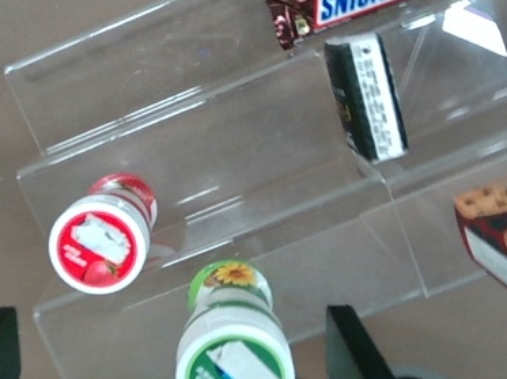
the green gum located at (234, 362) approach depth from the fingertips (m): 0.071
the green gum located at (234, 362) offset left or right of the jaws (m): right 0.021
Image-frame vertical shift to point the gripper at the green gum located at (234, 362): down
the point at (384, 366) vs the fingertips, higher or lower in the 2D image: lower
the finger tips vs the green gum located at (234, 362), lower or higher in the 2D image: higher
